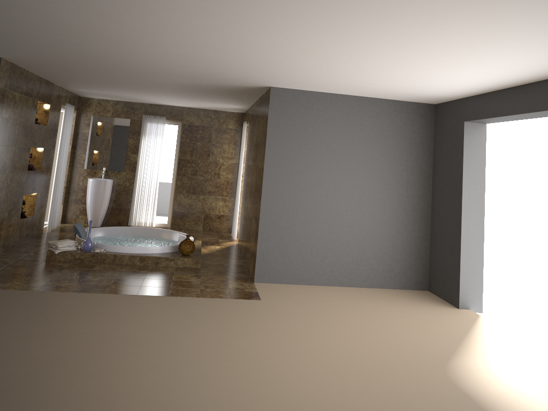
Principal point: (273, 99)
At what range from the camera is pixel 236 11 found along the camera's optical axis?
3141mm

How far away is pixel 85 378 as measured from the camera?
120 inches

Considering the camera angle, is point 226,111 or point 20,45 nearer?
point 20,45

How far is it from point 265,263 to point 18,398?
135 inches

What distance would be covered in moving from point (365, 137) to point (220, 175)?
4.26 meters

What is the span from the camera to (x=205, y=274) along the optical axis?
5.98 metres

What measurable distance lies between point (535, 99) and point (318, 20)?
2647 mm

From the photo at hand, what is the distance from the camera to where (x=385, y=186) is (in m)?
6.21

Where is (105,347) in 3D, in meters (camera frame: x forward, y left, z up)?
(3.56, 1.29, -1.91)

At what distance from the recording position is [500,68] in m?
4.12

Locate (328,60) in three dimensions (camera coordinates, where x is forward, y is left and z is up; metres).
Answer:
(4.36, -0.52, 0.36)

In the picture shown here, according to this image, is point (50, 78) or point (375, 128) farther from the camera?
point (50, 78)

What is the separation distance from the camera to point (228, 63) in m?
4.90

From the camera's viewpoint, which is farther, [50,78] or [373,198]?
[50,78]

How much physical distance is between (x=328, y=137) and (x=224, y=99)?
7.77 feet

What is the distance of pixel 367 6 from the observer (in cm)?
284

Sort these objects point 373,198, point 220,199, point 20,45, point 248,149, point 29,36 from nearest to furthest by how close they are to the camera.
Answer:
point 29,36 < point 20,45 < point 373,198 < point 248,149 < point 220,199

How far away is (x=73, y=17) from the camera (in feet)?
11.9

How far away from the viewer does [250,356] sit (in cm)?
362

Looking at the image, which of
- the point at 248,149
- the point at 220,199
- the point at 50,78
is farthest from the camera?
the point at 220,199

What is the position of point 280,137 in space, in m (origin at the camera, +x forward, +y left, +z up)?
(6.07, -0.09, -0.50)

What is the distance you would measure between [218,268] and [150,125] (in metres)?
4.04

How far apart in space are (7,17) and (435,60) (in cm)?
362
